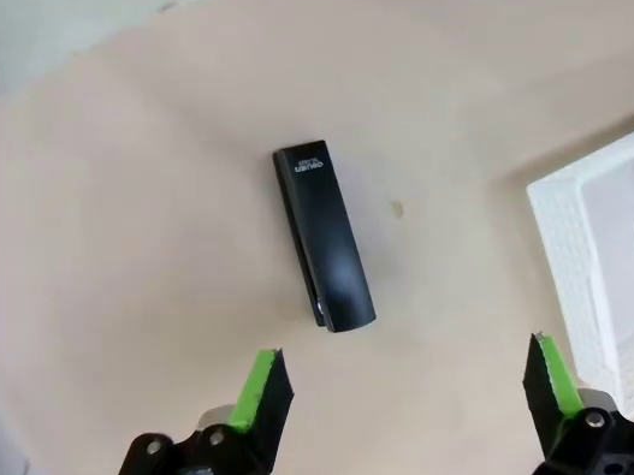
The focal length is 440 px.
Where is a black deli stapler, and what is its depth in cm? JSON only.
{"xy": [327, 253], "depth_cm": 24.2}
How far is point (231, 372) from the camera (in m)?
0.28
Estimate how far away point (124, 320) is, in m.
0.26
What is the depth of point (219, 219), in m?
0.27
